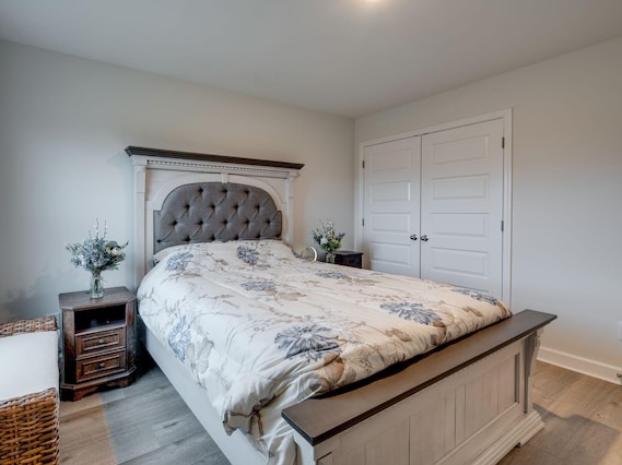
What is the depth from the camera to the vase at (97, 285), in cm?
239.3
